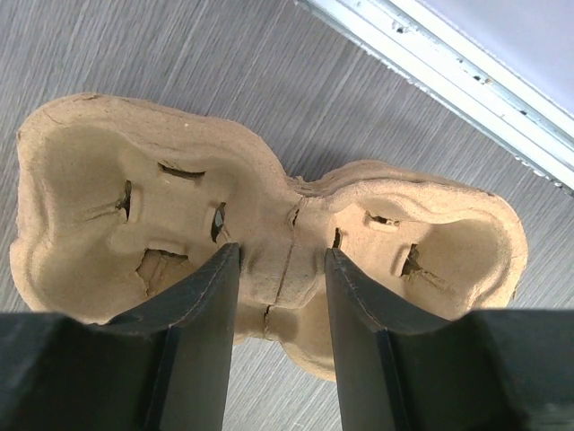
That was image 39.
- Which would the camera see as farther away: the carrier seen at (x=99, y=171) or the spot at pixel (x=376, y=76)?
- The spot at pixel (x=376, y=76)
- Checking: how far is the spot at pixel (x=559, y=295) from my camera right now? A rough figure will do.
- 0.26 metres
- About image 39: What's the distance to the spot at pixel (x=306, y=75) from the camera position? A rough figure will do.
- 0.21 metres
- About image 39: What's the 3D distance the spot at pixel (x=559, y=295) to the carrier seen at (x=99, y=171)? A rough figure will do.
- 0.31 metres
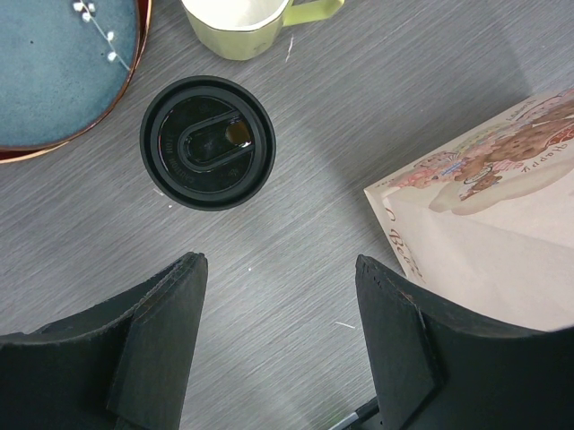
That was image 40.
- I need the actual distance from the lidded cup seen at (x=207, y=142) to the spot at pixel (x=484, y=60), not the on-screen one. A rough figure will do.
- 0.31 metres
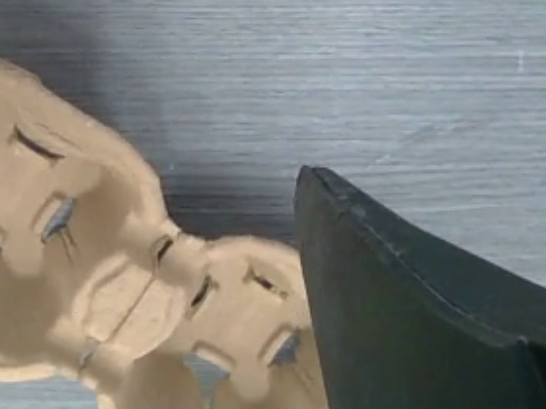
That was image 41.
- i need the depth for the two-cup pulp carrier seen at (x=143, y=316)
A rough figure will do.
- 0.27 metres
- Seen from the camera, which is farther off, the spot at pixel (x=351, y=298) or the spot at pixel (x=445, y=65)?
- The spot at pixel (x=445, y=65)
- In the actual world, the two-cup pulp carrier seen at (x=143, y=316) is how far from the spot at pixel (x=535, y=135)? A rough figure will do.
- 0.17 metres
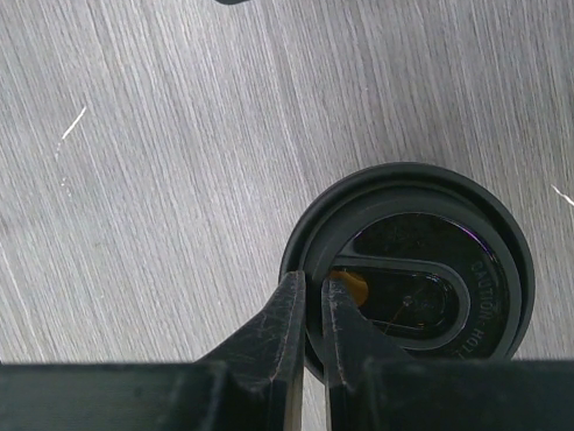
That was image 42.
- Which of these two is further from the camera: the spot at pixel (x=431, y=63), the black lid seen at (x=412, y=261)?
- The spot at pixel (x=431, y=63)
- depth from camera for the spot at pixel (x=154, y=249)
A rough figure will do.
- 0.29 metres
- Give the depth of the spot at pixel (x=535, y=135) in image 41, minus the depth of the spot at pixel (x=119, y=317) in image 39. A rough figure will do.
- 0.25 metres
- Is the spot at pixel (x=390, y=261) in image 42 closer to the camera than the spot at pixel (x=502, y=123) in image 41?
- Yes
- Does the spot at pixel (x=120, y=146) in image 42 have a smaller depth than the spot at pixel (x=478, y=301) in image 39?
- No
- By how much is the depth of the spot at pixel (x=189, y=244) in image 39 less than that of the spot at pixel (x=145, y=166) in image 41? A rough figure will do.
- 0.07 metres
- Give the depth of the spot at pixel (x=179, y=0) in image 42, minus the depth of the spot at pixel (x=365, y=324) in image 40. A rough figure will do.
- 0.13 metres
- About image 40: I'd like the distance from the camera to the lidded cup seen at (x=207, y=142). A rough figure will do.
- 0.22 metres
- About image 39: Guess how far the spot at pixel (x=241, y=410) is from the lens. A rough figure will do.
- 0.27 metres
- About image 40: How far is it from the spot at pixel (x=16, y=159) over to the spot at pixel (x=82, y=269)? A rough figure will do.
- 0.12 metres
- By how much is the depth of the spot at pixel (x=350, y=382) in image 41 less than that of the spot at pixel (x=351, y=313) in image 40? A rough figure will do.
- 0.27 metres
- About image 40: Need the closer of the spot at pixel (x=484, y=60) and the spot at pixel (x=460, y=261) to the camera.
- The spot at pixel (x=460, y=261)
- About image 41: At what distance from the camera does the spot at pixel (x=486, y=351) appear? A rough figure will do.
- 0.07 metres
